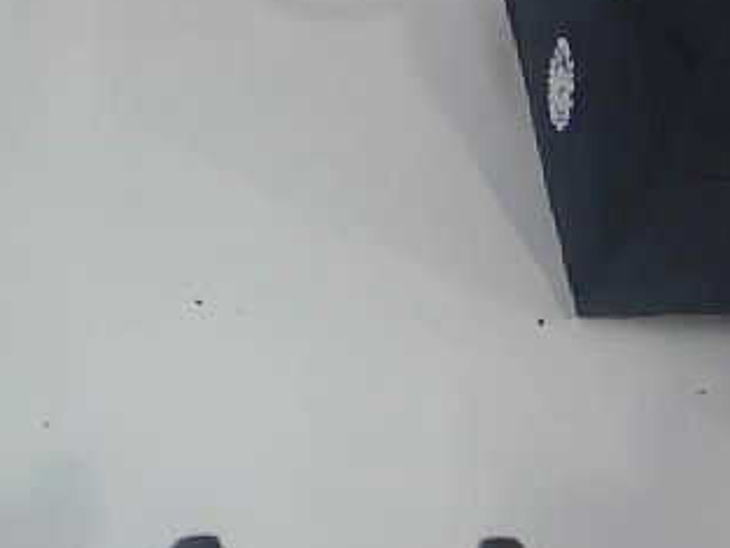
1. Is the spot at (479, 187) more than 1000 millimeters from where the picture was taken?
no
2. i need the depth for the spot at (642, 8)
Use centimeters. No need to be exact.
38 centimeters
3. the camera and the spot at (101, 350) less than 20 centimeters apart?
no
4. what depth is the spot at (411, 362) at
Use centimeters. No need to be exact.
45 centimeters
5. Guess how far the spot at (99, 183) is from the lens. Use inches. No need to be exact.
20 inches
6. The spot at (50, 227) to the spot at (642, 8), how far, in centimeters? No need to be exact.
26 centimeters
